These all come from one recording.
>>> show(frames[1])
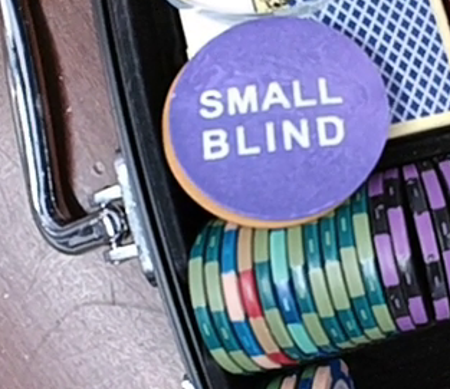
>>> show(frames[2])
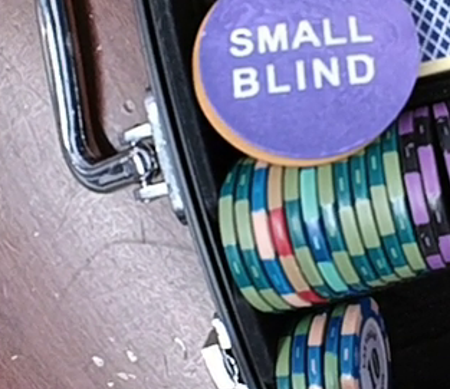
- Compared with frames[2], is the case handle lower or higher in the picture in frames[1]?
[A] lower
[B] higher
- A
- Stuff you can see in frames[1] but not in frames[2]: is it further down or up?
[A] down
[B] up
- B
